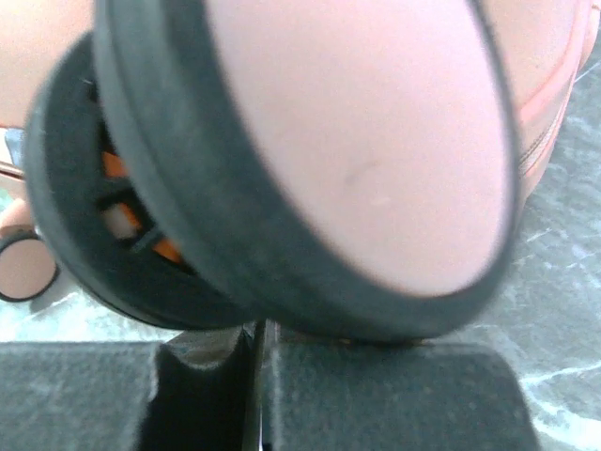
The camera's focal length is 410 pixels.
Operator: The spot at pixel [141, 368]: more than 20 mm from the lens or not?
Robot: yep
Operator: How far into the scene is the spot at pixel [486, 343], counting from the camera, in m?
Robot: approximately 0.218 m
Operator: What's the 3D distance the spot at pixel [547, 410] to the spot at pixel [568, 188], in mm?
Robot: approximately 141 mm
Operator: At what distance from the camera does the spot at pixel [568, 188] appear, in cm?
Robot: approximately 26.4 cm
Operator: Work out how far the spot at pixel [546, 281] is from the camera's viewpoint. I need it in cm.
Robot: approximately 23.1 cm
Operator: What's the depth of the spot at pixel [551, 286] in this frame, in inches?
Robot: approximately 9.0 in
